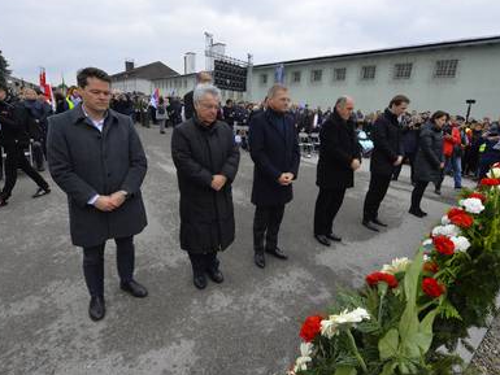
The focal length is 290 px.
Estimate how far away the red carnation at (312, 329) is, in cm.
108.7
